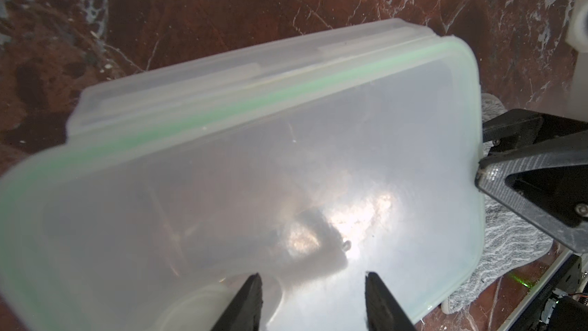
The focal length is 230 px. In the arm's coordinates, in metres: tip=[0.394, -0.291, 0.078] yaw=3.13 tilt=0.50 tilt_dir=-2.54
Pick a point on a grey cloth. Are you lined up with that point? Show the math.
Grey cloth: pixel (514, 243)
Going straight down, the gripper lands at: (292, 250)
Error right in the image ≈ 0.320 m
Error up in the image ≈ -0.101 m (measured in the arm's xy plane; from this camera angle, the point appears above the landing spot)
Image right, in the arm's axes = (cos(yaw), sin(yaw)) = (cos(3.13), sin(3.13)) = (-1.000, 0.012)
Image up, in the arm's axes = (-sin(yaw), cos(yaw)) = (-0.012, -1.000)
Move = error right · image right + error up · image up = 0.320 · (-1.000, 0.012) + (-0.101) · (-0.012, -1.000) = (-0.319, 0.105) m
New position = tip + move = (0.394, -0.291) + (-0.319, 0.105) = (0.075, -0.186) m
Distance to move = √((-0.319)² + 0.105²) = 0.336 m
Lined up (within 0.02 m)? 0.336 ≥ 0.02, so no
